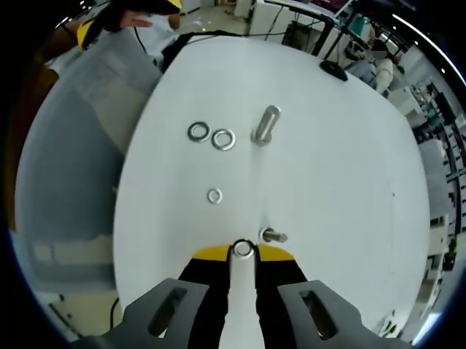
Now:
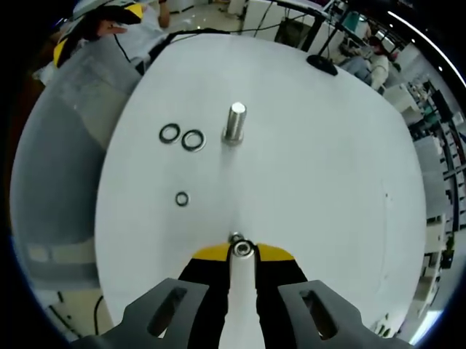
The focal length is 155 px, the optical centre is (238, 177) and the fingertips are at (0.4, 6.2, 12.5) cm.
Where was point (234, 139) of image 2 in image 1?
[264, 139]
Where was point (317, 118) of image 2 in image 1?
[333, 122]
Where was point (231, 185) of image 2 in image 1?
[261, 183]
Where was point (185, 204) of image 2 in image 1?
[216, 201]
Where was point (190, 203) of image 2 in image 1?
[222, 201]
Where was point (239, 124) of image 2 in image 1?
[271, 126]
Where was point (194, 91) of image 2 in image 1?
[219, 92]
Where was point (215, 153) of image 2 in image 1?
[244, 152]
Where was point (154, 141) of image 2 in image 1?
[182, 139]
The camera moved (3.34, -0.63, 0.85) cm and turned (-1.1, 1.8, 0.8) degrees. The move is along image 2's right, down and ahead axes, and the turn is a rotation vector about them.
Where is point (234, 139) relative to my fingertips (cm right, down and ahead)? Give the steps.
In image 1: (264, 139)
Lens distortion: small
Without the rotation = (264, 139) rotated by (1.1, -1.8, -0.8) degrees = (259, 136)
Disparity in x = 259 - 234 = 25 px
Pixels from centre = 259 - 238 = 21 px
Depth = (focal length · move right - pixels from centre · move ahead) / disparity = (155 · 3.34 - 21 · 0.85) / 25 = (517.7 - 17.85) / 25 = 499.85 / 25 = 20.0 cm
Right of the camera ≈ -0.5 cm
Down from the camera ≈ -5.1 cm
Offset = (right, down, depth) - fingertips = (-0.5, -5.1, 20.0) - (0.4, 6.2, 12.5) = (-0.9, -11.3, 7.5) cm
Would the fingertips close on that exact spot? no
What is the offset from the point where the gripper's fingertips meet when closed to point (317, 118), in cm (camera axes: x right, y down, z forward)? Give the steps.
In image 1: (333, 122)
Lens distortion: too large to triangulate
Depth ≈ 25.9 cm
Right of the camera ≈ 15.6 cm
Down from the camera ≈ -11.6 cm
Offset = (right, down, depth) - fingertips = (15.6, -11.6, 25.9) - (0.4, 6.2, 12.5) = (15.2, -17.8, 13.4) cm
Would the fingertips close on that exact spot? no
